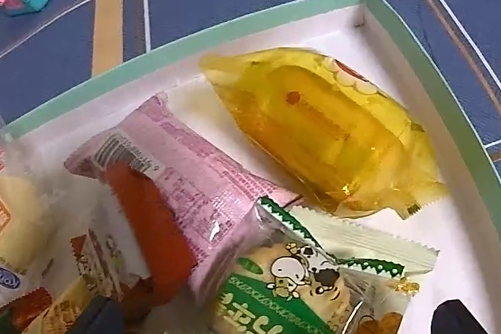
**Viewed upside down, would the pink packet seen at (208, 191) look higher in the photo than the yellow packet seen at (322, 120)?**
Yes

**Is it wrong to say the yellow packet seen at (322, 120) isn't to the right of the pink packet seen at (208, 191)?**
Yes

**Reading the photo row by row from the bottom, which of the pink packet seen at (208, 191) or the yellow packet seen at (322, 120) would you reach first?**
The pink packet

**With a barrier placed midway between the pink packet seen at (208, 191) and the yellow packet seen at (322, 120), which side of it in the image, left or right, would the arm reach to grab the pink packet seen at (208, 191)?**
Left

